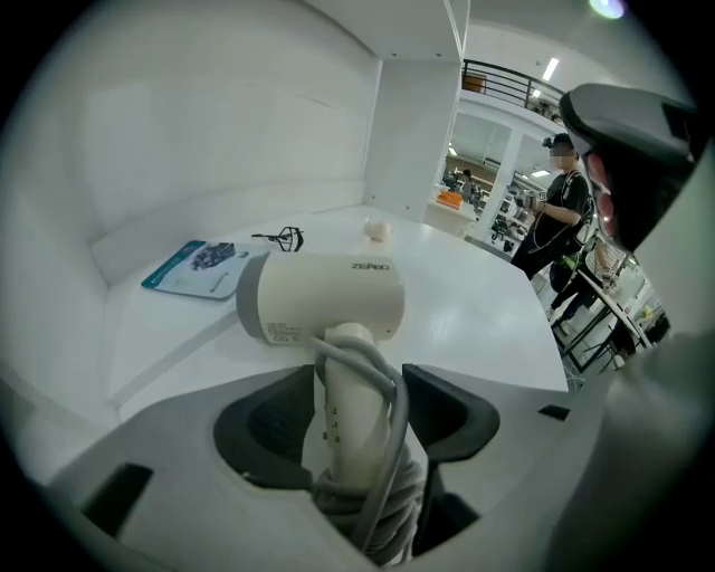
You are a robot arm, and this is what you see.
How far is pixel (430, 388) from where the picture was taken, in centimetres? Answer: 7.5 centimeters
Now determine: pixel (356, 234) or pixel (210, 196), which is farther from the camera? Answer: pixel (356, 234)
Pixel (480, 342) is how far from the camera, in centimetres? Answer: 16.6 centimeters
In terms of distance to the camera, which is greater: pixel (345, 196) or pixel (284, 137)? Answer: pixel (345, 196)
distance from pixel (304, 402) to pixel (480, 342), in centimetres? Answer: 19.4 centimeters
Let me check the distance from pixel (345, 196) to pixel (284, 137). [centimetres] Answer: 25.1 centimeters
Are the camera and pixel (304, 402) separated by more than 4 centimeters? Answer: yes
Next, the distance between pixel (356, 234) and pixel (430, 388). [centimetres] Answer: 31.3 centimeters
